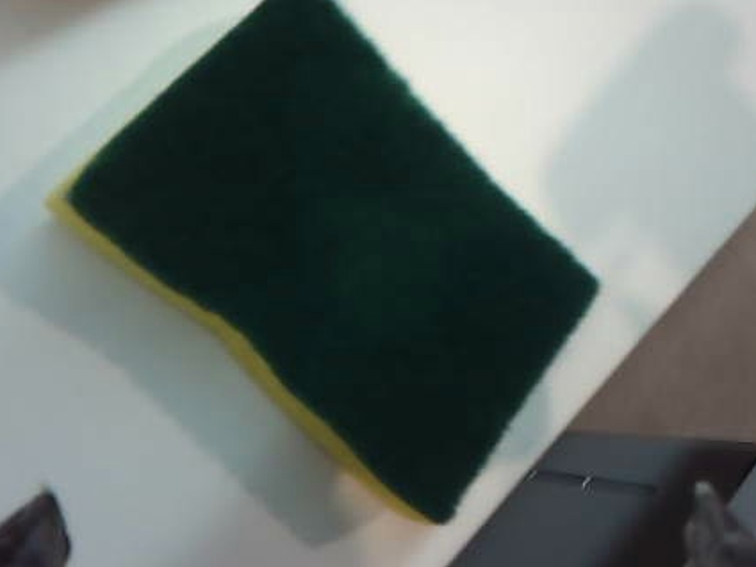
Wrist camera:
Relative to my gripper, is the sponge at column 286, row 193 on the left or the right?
left
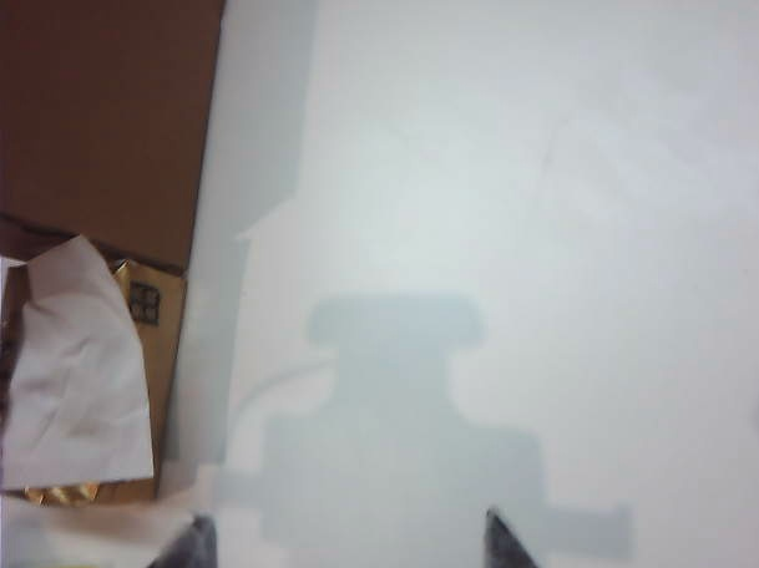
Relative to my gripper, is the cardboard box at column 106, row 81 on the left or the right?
left
